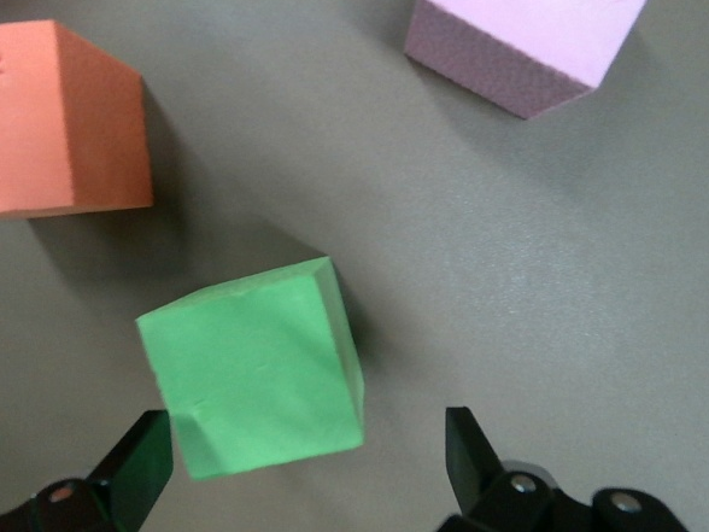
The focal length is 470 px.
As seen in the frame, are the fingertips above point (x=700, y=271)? No.
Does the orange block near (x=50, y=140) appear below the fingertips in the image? No.
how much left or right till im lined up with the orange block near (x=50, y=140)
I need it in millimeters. Looks like 82mm left.
